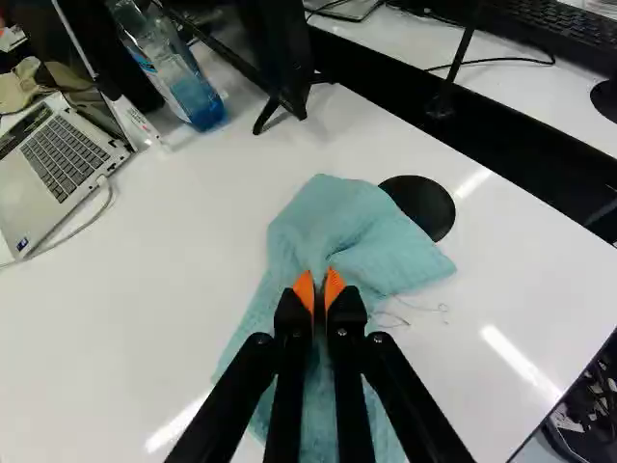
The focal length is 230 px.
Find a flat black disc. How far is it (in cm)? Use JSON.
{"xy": [421, 206], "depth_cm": 24.5}
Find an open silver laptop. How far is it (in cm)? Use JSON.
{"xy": [63, 159], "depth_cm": 38.7}
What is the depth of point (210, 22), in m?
0.312
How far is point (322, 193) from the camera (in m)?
0.239
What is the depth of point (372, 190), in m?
0.224
